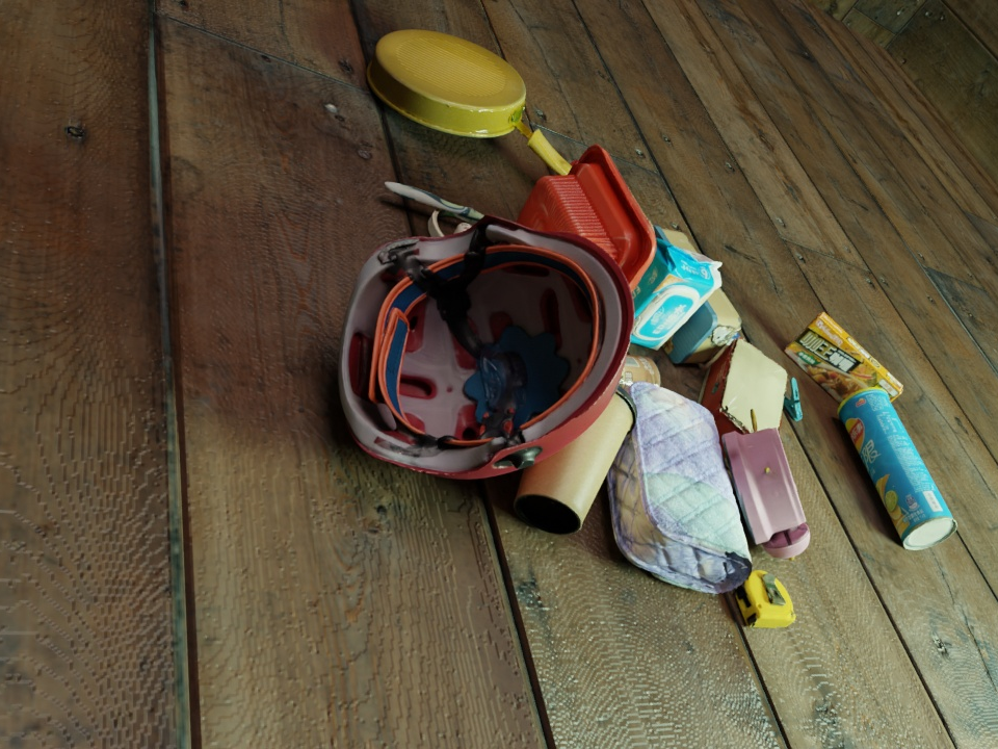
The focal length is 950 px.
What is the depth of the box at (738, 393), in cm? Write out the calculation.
Edges: (742, 338), (742, 434)
True size across the view ≈ 11.1 cm
Size in pixels = 434 - 338 = 96 px
Distance from the camera = focal length · true size / size in pixels = 950 · 11.1 / 96 = 109.8 cm
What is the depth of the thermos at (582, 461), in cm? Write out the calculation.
Edges: (617, 388), (544, 531)
True size across the view ≈ 14.3 cm
Size in pixels = √((617 - 544)² + (531 - 388)²) = 161 px
Distance from the camera = focal length · true size / size in pixels = 950 · 14.3 / 161 = 84.4 cm
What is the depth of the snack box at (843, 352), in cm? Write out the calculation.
Edges: (810, 322), (893, 401)
True size across the view ≈ 15.8 cm
Size in pixels = √((893 - 810)² + (401 - 322)²) = 115 px
Distance from the camera = focal length · true size / size in pixels = 950 · 15.8 / 115 = 130.5 cm
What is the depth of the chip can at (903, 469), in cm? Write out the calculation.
Edges: (858, 391), (934, 544)
True size across the view ≈ 21.9 cm
Size in pixels = √((934 - 858)² + (544 - 391)²) = 171 px
Distance from the camera = focal length · true size / size in pixels = 950 · 21.9 / 171 = 121.7 cm
